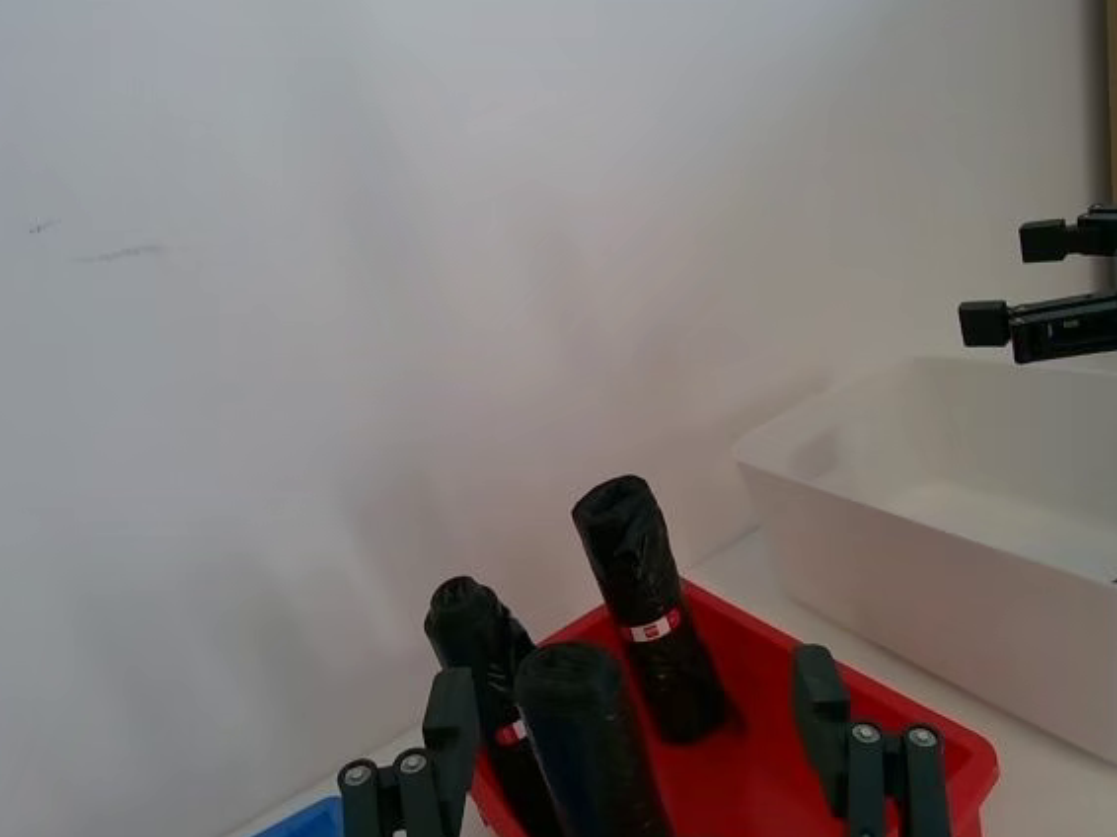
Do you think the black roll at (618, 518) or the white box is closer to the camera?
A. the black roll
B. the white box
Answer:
A
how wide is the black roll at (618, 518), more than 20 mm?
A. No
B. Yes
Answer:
B
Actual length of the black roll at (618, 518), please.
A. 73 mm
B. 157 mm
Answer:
B
